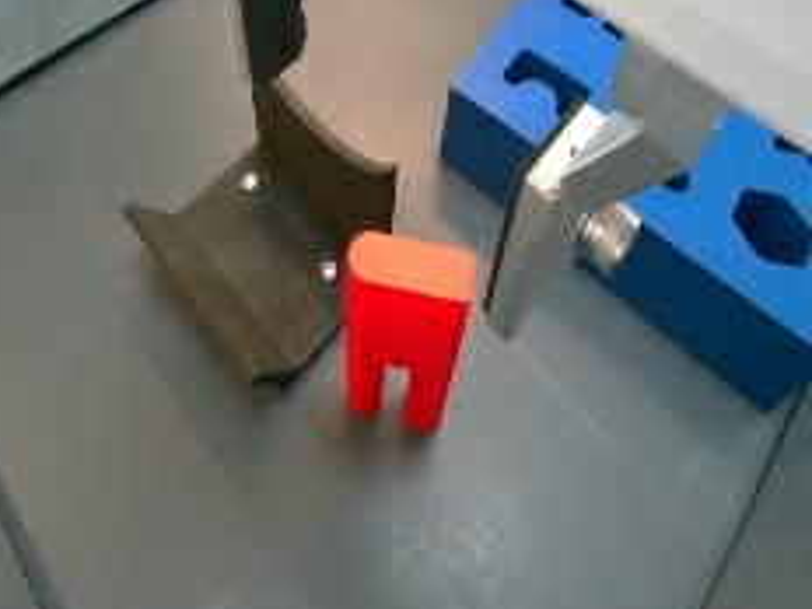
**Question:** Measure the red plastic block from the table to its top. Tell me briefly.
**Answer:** Its top is 10.0 centimeters up.

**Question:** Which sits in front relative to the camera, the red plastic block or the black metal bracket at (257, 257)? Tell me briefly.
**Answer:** I'd say the red plastic block.

